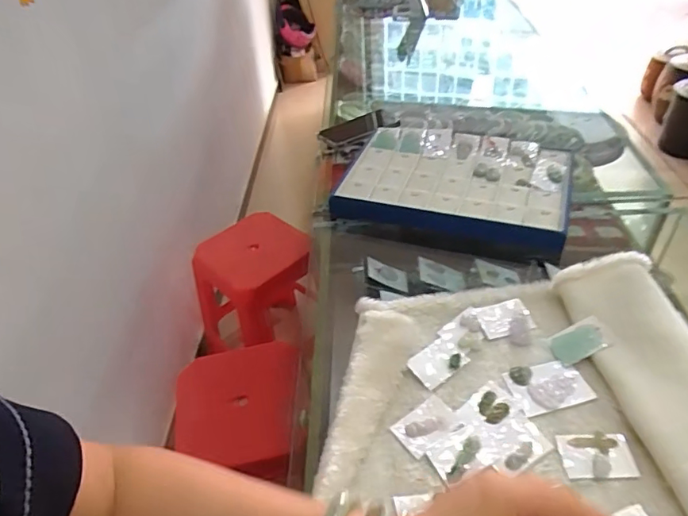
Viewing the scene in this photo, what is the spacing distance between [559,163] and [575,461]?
1.657 ft

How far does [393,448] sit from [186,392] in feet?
2.333

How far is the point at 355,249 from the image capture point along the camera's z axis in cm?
85.5

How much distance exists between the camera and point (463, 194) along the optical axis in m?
0.817

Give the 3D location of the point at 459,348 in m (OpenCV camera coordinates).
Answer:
(0.135, 0.105, 0.608)

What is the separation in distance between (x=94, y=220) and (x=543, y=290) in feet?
3.710

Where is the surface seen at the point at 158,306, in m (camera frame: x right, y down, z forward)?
(-0.528, 0.136, 1.440)

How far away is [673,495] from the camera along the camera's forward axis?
466mm

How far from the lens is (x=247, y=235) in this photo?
148.4 centimetres

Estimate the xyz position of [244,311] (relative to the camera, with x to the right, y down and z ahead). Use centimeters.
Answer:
(-33.5, 18.0, 171.9)

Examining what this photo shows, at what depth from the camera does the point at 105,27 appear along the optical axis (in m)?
1.182

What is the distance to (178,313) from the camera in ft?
4.926

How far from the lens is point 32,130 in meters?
1.117

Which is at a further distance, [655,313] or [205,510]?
[655,313]

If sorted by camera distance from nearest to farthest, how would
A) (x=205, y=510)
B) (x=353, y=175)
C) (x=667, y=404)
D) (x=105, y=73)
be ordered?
1. (x=205, y=510)
2. (x=667, y=404)
3. (x=353, y=175)
4. (x=105, y=73)

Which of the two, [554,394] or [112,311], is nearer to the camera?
[554,394]

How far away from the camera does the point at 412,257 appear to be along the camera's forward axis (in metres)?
0.845

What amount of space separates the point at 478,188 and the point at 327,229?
0.251 metres

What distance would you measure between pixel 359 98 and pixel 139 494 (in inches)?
46.91

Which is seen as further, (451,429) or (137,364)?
(137,364)

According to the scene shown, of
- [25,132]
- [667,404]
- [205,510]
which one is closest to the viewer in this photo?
[205,510]

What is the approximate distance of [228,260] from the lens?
1461mm

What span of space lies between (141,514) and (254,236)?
1.183 meters
